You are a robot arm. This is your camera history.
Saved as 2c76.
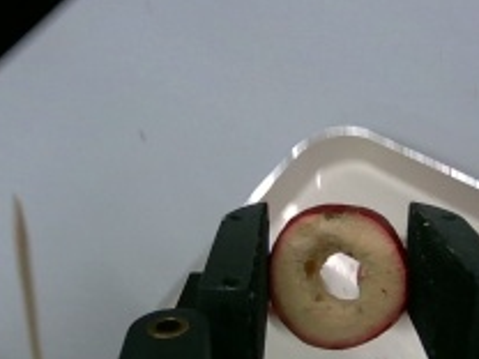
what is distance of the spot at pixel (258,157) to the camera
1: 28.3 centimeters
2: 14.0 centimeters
1
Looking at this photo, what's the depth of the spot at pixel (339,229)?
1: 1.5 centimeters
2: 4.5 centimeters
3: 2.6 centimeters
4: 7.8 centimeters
4
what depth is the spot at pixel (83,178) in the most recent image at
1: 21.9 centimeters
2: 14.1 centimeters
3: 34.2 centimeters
3
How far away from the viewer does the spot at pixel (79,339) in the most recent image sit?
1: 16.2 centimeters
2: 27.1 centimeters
2
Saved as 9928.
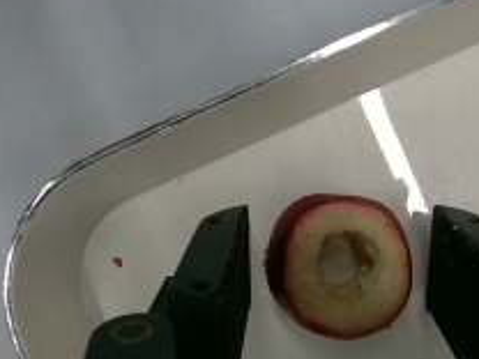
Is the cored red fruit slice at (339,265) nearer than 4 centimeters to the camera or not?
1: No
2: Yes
1
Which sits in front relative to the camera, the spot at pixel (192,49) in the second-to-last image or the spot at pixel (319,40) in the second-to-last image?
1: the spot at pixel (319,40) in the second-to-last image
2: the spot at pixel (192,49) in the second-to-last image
1
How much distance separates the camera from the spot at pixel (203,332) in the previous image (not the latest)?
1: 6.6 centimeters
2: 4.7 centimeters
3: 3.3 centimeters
1
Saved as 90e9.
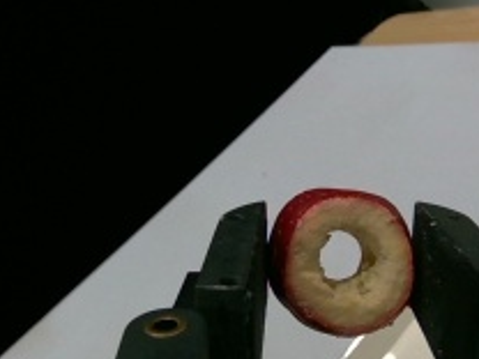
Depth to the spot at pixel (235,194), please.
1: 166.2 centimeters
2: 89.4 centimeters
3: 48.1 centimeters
3
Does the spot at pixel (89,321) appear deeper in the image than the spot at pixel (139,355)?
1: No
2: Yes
2
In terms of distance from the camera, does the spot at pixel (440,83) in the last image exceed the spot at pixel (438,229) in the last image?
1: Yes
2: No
1
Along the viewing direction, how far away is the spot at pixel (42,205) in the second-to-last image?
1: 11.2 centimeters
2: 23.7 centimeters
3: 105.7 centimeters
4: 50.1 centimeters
1
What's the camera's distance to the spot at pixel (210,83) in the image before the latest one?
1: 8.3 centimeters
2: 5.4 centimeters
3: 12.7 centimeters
3
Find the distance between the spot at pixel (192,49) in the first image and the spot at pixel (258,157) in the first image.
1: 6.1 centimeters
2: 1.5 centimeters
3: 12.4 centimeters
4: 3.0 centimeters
3
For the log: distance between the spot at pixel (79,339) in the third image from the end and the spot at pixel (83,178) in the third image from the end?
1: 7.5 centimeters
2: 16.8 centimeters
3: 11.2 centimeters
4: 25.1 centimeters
3
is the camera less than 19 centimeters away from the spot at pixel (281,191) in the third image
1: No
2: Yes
1
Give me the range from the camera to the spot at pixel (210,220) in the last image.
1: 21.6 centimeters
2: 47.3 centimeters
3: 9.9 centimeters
2
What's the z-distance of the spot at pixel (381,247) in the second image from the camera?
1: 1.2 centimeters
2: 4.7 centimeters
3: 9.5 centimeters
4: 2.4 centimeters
3
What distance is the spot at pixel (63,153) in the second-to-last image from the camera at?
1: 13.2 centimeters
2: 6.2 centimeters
1
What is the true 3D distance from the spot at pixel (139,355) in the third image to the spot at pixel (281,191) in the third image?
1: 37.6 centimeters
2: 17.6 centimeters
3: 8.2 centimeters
1
